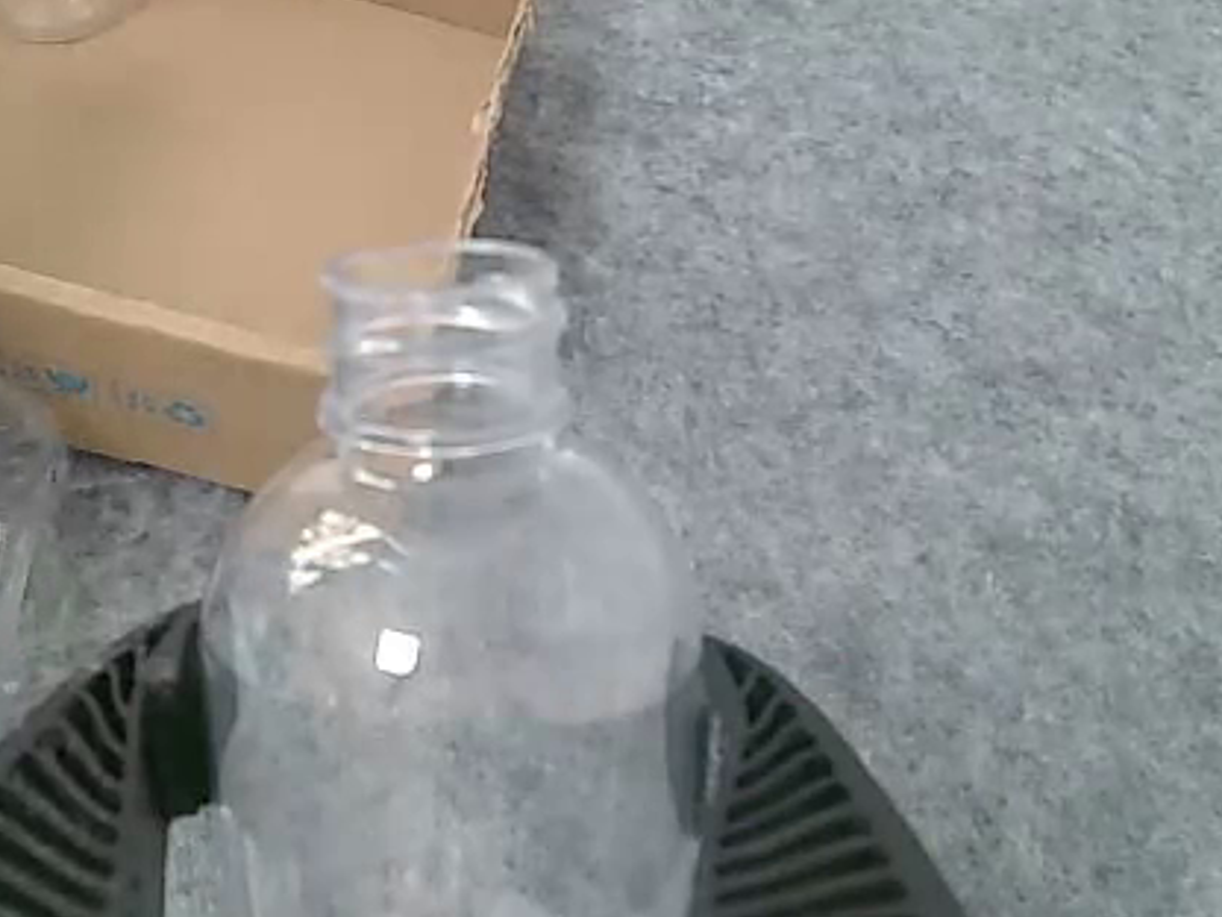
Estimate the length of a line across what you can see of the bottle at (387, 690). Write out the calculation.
Physical span ≈ 4.3 cm
Edge pixels: (212, 690), (691, 690)
Span in the image = 691 − 212 = 479 px
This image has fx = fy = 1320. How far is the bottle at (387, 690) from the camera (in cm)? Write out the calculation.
Distance = focal length × physical span / span in the image = 1320 × 4.3 / 479 = 11.8 cm
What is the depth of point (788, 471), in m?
0.297
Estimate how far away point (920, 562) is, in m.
0.288
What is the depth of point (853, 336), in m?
0.320
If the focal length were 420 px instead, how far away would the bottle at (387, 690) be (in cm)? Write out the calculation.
Distance = focal length × physical span / span in the image = 420 × 4.3 / 479 = 3.8 cm
